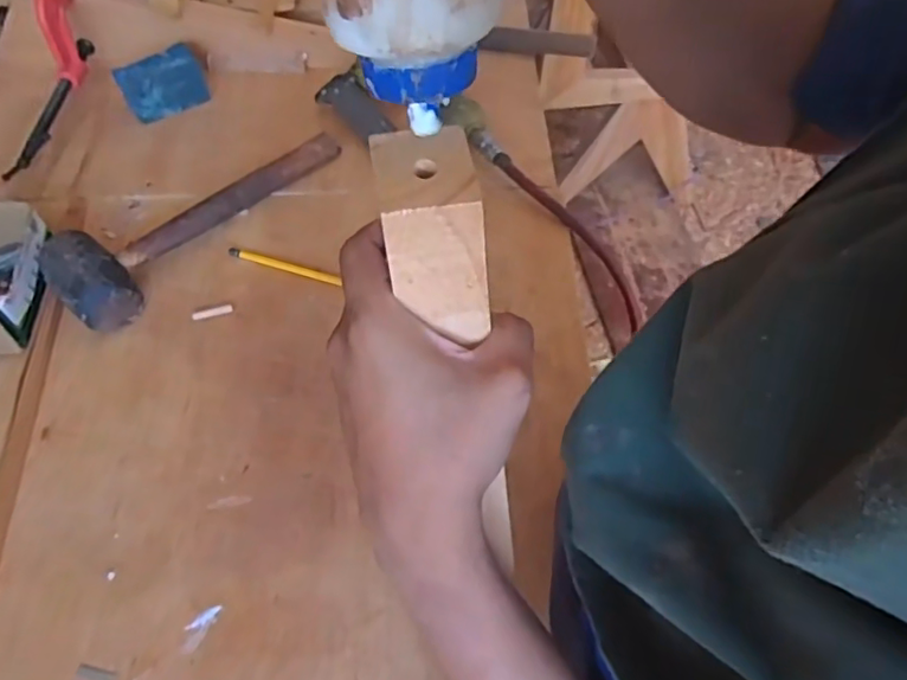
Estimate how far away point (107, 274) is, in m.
0.65
